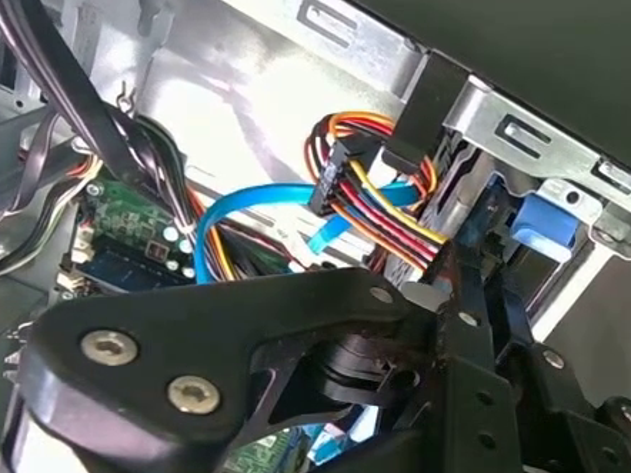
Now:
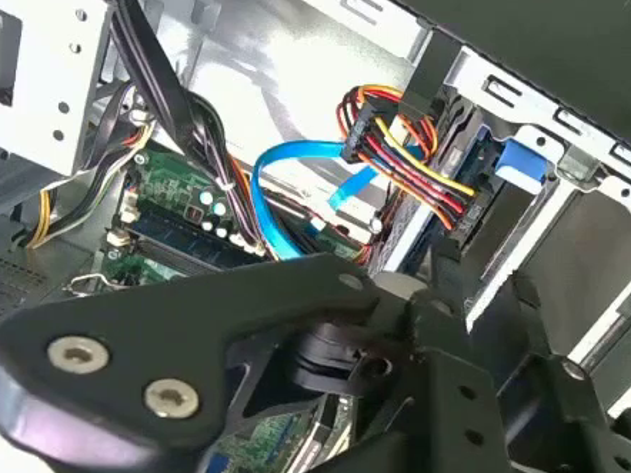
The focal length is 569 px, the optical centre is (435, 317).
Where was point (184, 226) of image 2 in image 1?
[147, 265]
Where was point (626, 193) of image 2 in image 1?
out of view
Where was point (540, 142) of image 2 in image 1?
[571, 198]
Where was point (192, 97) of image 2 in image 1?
[139, 123]
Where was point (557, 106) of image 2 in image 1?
[597, 156]
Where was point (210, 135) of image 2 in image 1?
[164, 167]
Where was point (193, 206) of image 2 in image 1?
[156, 243]
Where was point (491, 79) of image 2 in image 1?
[509, 120]
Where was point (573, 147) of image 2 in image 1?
[613, 204]
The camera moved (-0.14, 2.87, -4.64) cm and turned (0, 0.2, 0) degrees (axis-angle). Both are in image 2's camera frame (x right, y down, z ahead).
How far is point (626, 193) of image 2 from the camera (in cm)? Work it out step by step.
Match in image 1: out of view, so can't triangulate
Depth by eye ≈ 19.9 cm
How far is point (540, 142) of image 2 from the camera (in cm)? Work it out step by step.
Match in image 1: (571, 198)
Lens distortion: small
With the camera's turn undone = (571, 198) rotated by (0, -0.2, 0) degrees = (569, 198)
Disparity in y = 198 − 142 = 56 px
Pixels from centre = 198 − 317 = -119 px
Depth = (focal length × move down − pixels from centre × move ahead) / disparity = (569 × 2.87 − (-119) × (-4.64)) / 56 = (1633.03 − 552.16) / 56 = 1080.87 / 56 = 19.3 cm
